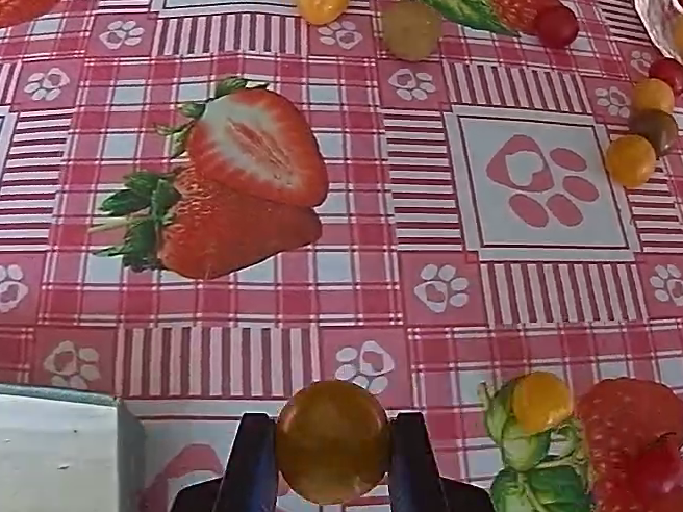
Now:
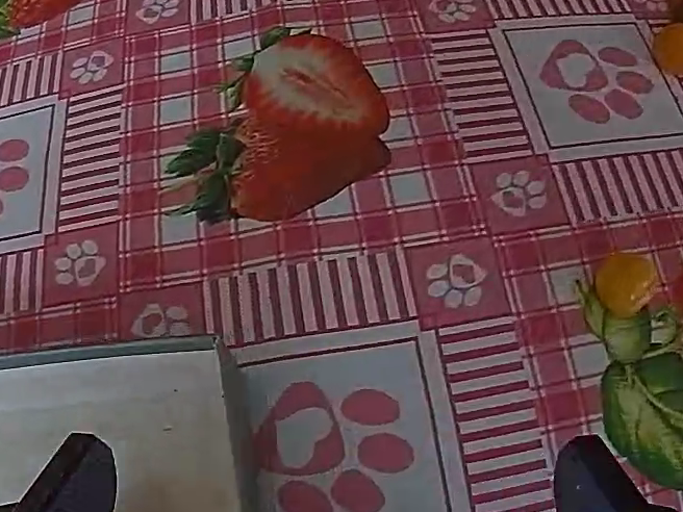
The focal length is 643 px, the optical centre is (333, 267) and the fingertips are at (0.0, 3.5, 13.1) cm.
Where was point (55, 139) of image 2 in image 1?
out of view
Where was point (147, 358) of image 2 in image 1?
[52, 402]
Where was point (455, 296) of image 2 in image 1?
[361, 382]
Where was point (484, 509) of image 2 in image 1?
out of view
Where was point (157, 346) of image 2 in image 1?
[64, 394]
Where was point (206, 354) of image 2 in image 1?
[104, 407]
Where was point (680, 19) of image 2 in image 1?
[638, 131]
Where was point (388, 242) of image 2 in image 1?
[304, 319]
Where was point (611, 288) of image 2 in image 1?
[524, 405]
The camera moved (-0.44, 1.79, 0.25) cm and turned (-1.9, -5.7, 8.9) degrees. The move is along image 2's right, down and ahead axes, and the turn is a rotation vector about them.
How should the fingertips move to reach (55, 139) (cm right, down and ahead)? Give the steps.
Same point in image 1: out of view, so can't triangulate
Depth by eye ~ 24.0 cm
Right of the camera ~ -11.3 cm
Down from the camera ~ -5.2 cm
Offset = (right, down, depth) - fingertips = (-11.3, -5.2, 24.0) - (0.0, 3.5, 13.1) = (-11.3, -8.7, 10.9) cm
If I closed now, would that point be between the fingertips? no
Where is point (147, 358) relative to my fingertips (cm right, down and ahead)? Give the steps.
Same point in image 1: (52, 402)
Lens distortion: too large to triangulate
Depth by eye ~ 17.2 cm
Right of the camera ~ -5.2 cm
Down from the camera ~ 2.5 cm
Offset = (right, down, depth) - fingertips = (-5.2, 2.5, 17.2) - (0.0, 3.5, 13.1) = (-5.2, -1.0, 4.1) cm
If I closed now, would that point be between the fingertips? no
